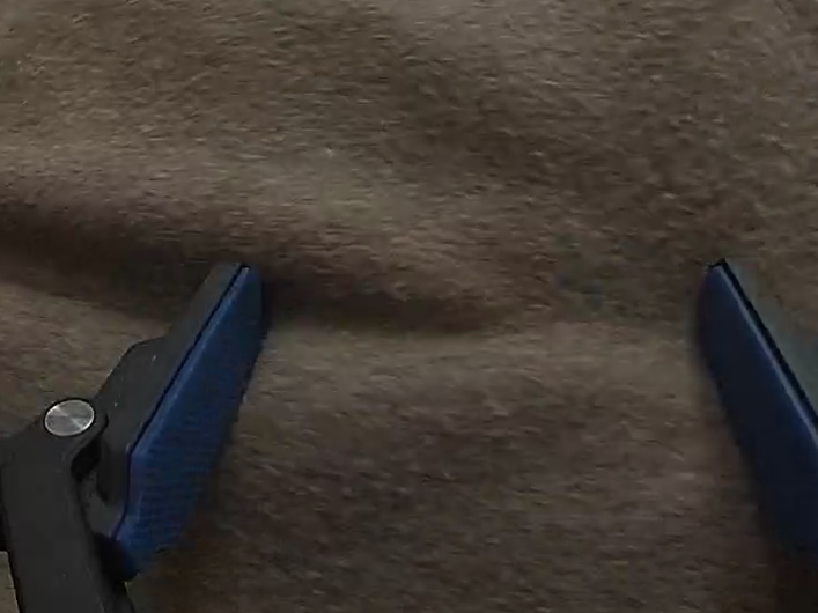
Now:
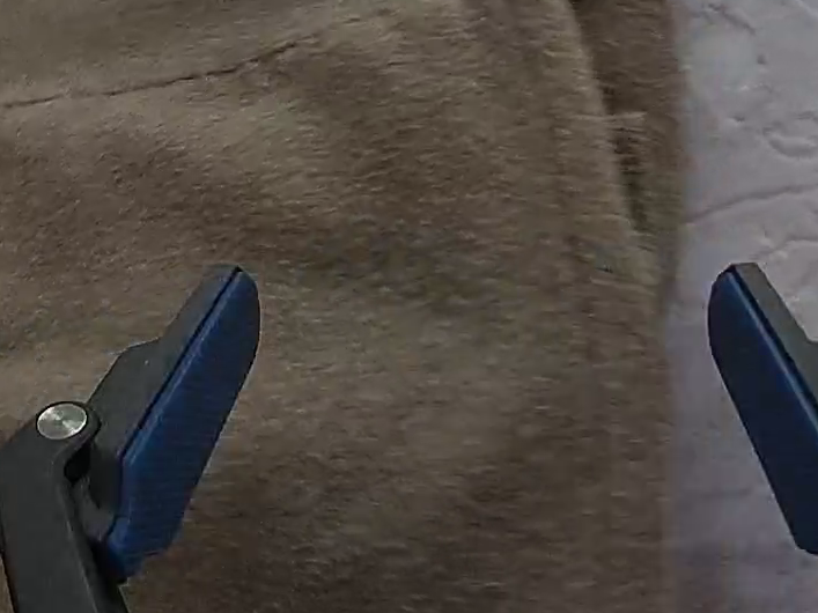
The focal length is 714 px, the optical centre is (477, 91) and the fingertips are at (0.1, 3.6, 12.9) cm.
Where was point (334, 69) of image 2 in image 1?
out of view
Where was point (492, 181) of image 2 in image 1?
[791, 84]
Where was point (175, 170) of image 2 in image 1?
[373, 36]
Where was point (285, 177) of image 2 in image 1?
[531, 54]
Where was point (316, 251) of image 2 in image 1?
[582, 141]
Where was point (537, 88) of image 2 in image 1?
out of view
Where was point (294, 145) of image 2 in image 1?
[536, 19]
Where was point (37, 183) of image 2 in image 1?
[159, 40]
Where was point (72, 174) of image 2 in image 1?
[214, 32]
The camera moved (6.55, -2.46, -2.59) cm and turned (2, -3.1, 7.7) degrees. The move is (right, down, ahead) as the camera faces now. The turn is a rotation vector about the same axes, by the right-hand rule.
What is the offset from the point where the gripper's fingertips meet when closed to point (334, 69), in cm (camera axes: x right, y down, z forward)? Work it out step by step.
Match in image 1: out of view, so can't triangulate
Depth by eye: about 18.8 cm
Right of the camera = (x - centre x) * depth / focal length = (334 - 477) * 18.8 / 714 = -3.8 cm
Down from the camera = (y - centre y) * depth / focal length = (69 - 91) * 18.8 / 714 = -0.6 cm
Offset = (right, down, depth) - fingertips = (-3.8, -0.6, 18.8) - (0.1, 3.6, 12.9) = (-3.9, -4.2, 5.9) cm
Between the fingers? no
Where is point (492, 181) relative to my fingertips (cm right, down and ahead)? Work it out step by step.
Match in image 1: (791, 84)
Lens distortion: significant, but it mostly cancels in the depth
Corrected for the turn = (791, 84) rotated by (-2, 3.1, -7.7) degrees = (836, 63)
Shift in x = 836 - 492 = 344 px
Pixels from centre = 836 - 477 = 359 px
Depth = (focal length * move right - pixels from centre * move ahead) / shift = (714 * 6.55 - 359 * (-2.59)) / 344 = (4676.7 - (-929.81)) / 344 = 5606.51 / 344 = 16.3 cm
Right of the camera = (x - centre x) * depth / focal length = (492 - 477) * 16.3 / 714 = 0.3 cm
Down from the camera = (y - centre y) * depth / focal length = (181 - 91) * 16.3 / 714 = 2.1 cm
Offset = (right, down, depth) - fingertips = (0.3, 2.1, 16.3) - (0.1, 3.6, 12.9) = (0.2, -1.5, 3.4) cm
Between the fingers? no
